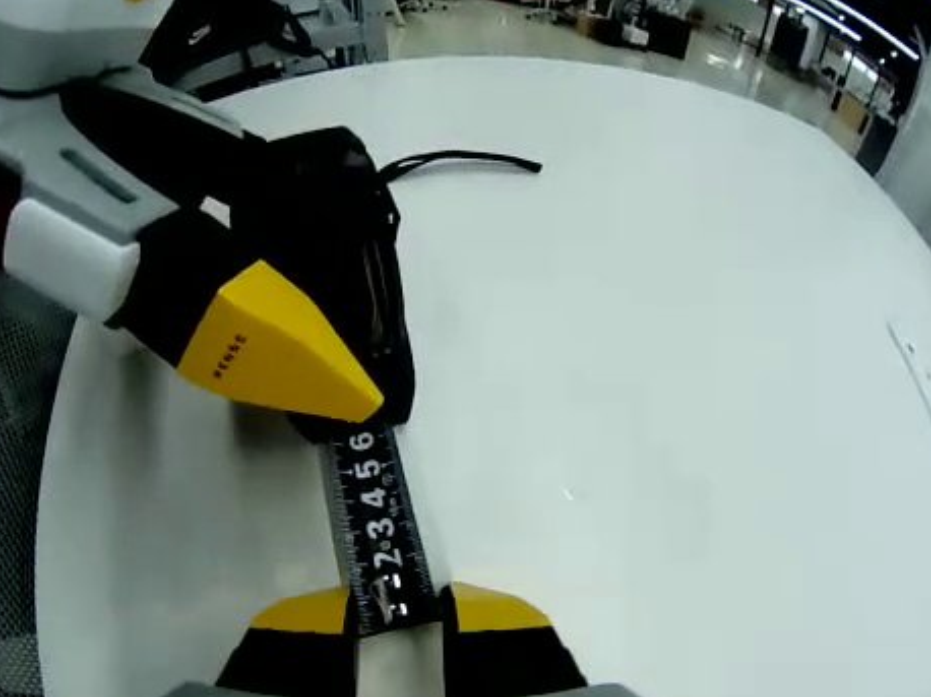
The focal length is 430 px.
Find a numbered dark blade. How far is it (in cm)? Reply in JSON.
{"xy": [377, 531], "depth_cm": 11.8}
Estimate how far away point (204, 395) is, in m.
0.17
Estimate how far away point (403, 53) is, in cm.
249.0
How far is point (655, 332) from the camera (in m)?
0.17
